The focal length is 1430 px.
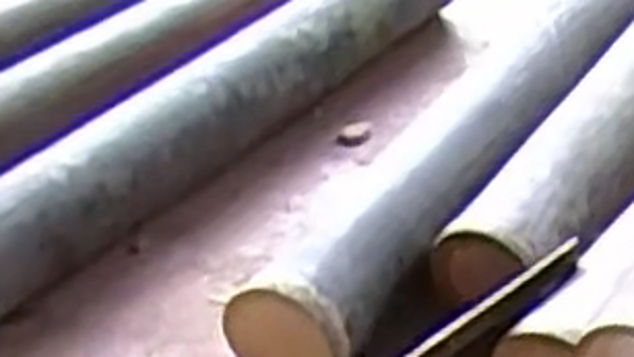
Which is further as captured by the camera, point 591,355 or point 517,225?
point 517,225

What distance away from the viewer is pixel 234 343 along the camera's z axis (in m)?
0.832

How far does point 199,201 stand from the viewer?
965mm

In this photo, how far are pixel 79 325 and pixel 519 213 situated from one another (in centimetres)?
27.4

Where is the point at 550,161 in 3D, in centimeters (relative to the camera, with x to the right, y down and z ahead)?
(14.9, -1.1, 90.6)

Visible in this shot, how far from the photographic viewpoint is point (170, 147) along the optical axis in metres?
0.947

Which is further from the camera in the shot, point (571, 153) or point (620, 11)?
point (620, 11)

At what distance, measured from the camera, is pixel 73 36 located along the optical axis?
106.0cm

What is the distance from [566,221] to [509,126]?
0.101 metres

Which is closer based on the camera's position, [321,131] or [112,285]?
[112,285]

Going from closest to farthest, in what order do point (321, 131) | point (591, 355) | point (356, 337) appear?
point (591, 355), point (356, 337), point (321, 131)

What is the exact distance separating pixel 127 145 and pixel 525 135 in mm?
258

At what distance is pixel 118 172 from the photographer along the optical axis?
918 millimetres

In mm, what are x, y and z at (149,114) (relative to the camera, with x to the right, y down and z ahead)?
(-109, -42, 949)

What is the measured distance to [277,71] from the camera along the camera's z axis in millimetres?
1017

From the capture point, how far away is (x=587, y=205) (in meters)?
0.873

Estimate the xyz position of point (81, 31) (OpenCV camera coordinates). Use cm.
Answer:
(-16.9, -10.6, 105.6)

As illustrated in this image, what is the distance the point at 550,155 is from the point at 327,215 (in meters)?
0.174

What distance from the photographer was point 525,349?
78.1cm

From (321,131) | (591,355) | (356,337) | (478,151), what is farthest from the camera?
(321,131)

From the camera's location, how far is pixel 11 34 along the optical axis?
0.991 meters

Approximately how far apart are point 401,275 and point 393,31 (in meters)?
0.304

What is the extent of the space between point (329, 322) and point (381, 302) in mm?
44
